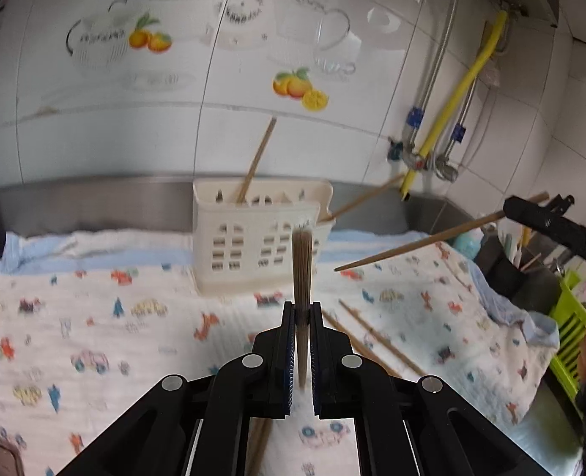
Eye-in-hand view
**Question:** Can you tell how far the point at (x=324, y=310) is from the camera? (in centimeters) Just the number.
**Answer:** 36.8

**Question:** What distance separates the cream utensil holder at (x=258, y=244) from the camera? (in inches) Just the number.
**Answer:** 12.5

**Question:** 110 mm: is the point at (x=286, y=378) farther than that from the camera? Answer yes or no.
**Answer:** no

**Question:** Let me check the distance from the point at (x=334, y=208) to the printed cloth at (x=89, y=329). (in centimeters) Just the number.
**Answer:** 46.1

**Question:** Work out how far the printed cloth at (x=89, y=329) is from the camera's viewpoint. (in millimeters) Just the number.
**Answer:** 234

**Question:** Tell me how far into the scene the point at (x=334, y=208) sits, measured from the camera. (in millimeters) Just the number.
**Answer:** 503

